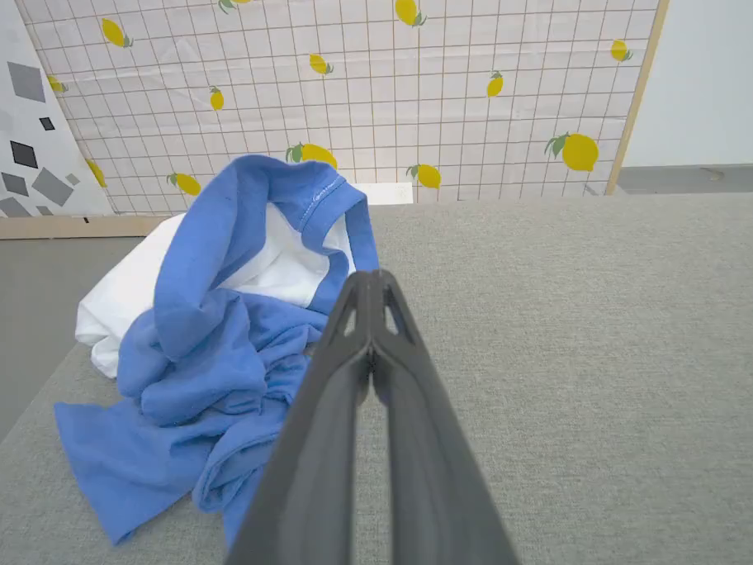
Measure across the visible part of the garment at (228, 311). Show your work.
Actual span: about 23.8 cm
Endpoints: (110, 537), (308, 162)
Apparent span = sqrt((308 - 110)^2 + (537 - 162)^2) = 424 px
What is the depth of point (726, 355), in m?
0.252
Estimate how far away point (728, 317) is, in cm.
27.6
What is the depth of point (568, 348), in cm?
26.8
